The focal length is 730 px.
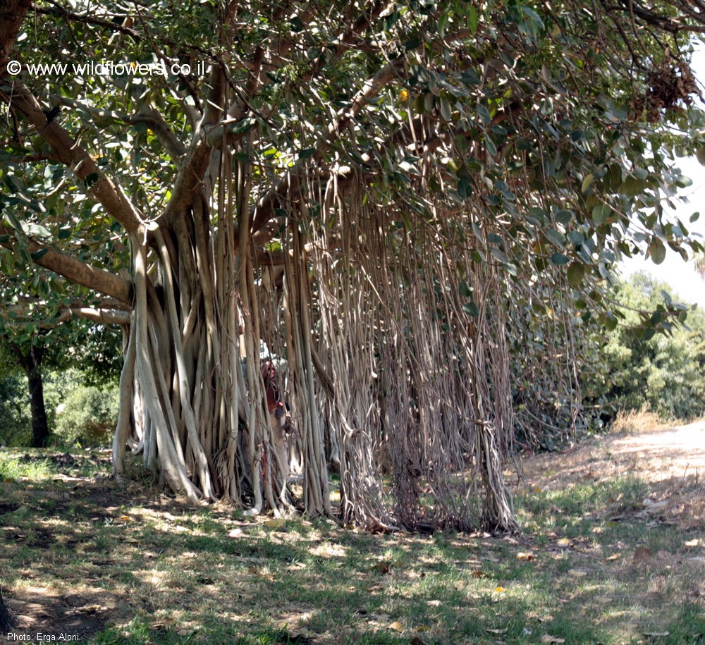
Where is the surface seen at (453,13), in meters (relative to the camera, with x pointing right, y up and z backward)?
(0.57, 1.76, -4.17)

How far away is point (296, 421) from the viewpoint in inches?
227

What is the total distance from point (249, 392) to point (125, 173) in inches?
105

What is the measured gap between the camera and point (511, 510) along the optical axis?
5.38 m

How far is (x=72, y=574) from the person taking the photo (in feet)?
11.2

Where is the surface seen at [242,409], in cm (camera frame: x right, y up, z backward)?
(-86, -68, -570)

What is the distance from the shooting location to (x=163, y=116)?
682 cm

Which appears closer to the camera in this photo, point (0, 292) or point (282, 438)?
point (282, 438)

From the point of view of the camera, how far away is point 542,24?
3037 mm

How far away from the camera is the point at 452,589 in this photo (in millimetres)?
3688

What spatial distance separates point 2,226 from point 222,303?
164 cm

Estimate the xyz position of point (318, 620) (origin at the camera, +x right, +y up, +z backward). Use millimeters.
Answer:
(-144, -1256, -3090)

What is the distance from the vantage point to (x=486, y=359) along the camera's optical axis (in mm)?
5242

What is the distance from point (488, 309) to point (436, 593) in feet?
8.23

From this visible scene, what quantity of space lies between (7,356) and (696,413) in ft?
43.3

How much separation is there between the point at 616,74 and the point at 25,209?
156 inches

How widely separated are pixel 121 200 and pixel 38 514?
7.96 ft

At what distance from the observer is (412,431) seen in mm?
5164

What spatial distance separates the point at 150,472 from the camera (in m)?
5.64

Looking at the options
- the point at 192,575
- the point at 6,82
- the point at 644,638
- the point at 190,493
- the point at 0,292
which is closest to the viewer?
the point at 644,638

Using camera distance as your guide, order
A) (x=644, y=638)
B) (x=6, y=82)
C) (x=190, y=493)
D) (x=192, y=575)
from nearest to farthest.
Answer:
1. (x=644, y=638)
2. (x=192, y=575)
3. (x=6, y=82)
4. (x=190, y=493)

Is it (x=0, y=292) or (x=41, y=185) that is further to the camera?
(x=0, y=292)

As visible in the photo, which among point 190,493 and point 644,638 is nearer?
point 644,638
